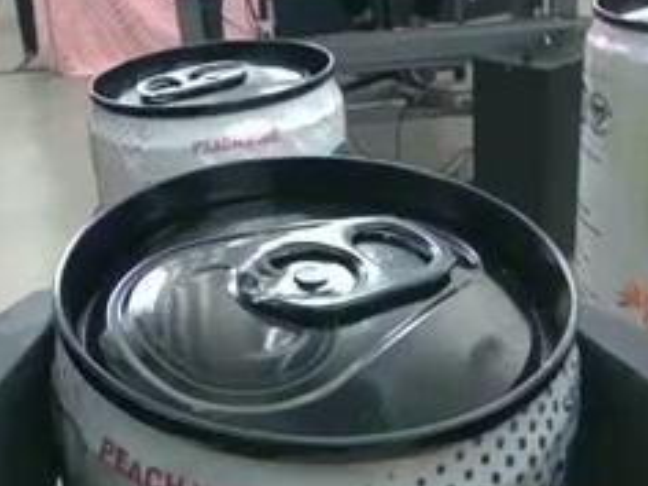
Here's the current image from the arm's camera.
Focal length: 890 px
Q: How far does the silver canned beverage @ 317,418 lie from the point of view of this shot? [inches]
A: 3.2 inches.
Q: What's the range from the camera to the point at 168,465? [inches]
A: 3.2 inches.
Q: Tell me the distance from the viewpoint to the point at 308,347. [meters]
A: 0.088 meters.
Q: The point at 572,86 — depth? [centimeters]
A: 222.1 centimeters.
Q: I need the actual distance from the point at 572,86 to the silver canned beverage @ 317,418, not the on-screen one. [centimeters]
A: 225.6 centimeters.
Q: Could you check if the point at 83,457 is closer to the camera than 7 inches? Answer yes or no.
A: Yes.
